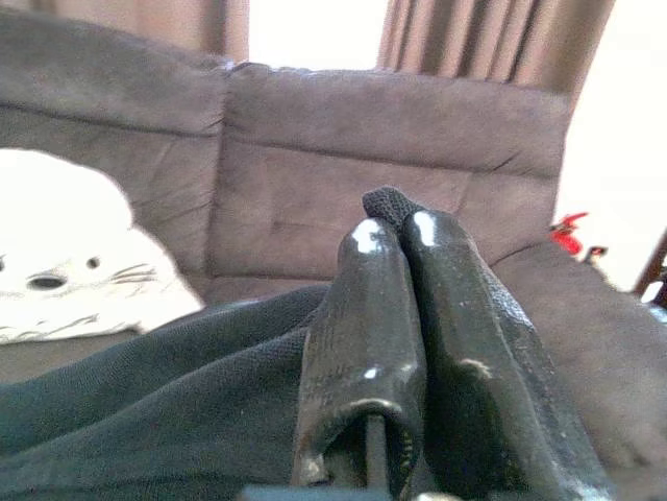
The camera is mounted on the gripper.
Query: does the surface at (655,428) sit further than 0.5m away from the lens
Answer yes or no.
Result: yes
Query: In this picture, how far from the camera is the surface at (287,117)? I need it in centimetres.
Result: 97.3cm
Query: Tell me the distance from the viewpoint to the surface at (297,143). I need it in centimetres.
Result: 97.8cm
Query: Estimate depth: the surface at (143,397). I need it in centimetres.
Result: 11.4cm
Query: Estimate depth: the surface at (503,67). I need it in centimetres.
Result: 112.3cm
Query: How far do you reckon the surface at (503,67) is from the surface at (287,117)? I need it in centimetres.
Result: 61.1cm
